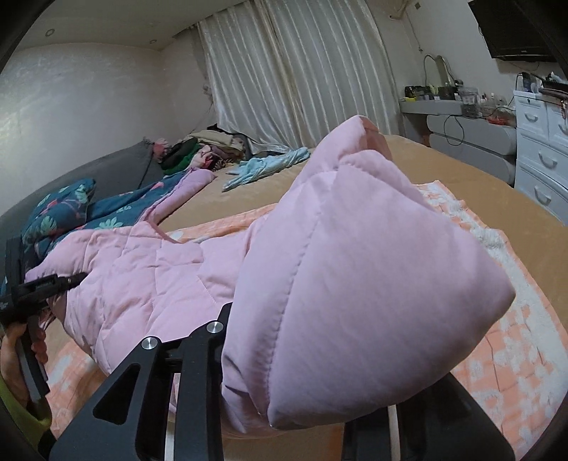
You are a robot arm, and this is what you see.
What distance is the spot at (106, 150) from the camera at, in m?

1.486 m

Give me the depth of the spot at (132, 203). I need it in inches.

36.2 in

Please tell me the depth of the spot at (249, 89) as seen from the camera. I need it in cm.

223.5 cm

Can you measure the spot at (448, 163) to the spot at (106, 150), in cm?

255.1 cm

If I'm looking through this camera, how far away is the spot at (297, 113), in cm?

233.6 cm

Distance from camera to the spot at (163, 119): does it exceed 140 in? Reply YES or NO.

NO

